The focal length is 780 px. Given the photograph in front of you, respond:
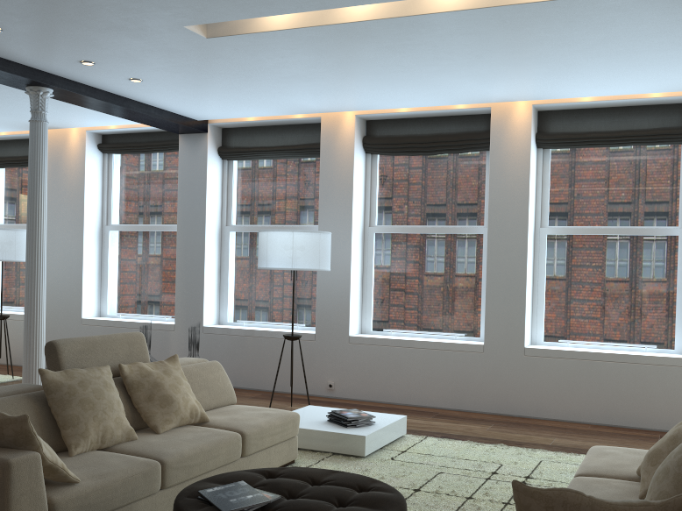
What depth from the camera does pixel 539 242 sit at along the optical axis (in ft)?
25.3

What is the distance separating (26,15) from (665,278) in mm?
5786

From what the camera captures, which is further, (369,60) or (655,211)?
(655,211)

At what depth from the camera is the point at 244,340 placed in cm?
870

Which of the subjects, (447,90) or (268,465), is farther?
(447,90)

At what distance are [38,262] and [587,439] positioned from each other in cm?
498

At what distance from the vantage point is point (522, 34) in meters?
5.28

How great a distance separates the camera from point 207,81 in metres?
6.92

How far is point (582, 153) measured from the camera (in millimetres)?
7619

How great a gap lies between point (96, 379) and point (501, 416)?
436 cm

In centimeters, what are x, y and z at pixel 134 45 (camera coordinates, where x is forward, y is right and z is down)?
(582, -153, -155)

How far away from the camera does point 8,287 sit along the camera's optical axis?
10.6m

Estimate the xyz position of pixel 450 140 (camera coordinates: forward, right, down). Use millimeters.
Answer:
(8001, 1119, -1176)

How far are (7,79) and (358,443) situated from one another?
13.8ft

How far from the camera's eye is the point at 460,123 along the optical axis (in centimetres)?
804

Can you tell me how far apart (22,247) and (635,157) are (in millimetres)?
6626

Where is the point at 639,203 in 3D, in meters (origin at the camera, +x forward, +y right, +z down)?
(7.39, 2.84, -0.49)

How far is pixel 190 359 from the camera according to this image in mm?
5600

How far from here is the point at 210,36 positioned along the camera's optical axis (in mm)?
5582

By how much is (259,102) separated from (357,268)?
2.01 m

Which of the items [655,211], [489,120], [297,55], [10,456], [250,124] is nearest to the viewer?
[10,456]

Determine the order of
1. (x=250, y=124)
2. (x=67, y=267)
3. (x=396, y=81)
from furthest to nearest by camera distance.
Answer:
(x=67, y=267) → (x=250, y=124) → (x=396, y=81)

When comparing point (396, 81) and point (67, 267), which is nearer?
point (396, 81)
